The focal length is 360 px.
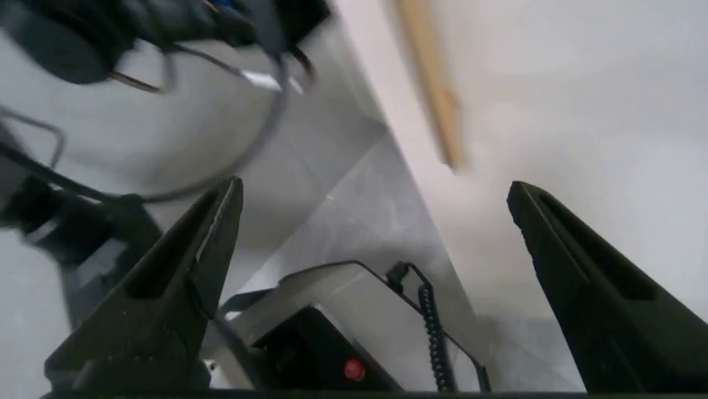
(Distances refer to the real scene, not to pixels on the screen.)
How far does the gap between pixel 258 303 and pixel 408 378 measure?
1.037 feet

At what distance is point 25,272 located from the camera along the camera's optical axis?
2.167ft

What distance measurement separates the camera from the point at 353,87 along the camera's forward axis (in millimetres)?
907

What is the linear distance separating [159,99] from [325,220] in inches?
19.47

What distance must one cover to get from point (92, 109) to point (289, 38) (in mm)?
566

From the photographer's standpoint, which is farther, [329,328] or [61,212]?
[329,328]

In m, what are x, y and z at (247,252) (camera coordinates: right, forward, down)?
(-0.272, 0.933, 0.139)

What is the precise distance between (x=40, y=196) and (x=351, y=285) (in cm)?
49.9

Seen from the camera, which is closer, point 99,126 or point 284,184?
point 99,126

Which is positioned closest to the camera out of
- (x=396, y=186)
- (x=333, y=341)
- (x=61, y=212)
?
(x=61, y=212)

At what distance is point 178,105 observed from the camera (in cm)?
67.5

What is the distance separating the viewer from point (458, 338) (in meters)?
0.71

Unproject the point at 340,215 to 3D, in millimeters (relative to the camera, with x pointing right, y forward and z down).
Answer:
(-35, 976, 47)

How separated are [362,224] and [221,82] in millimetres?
464

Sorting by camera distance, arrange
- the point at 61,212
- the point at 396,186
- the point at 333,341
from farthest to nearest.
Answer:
the point at 396,186 > the point at 333,341 > the point at 61,212

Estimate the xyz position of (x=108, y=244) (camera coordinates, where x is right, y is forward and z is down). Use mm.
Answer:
(-366, 542, 70)

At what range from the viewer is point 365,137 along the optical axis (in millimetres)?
1015

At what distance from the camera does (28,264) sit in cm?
65.6

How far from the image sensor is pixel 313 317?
0.70 metres

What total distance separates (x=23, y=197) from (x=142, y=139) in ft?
0.79

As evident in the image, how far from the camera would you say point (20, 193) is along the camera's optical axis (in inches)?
17.43

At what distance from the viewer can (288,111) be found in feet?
2.71

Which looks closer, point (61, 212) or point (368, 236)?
point (61, 212)
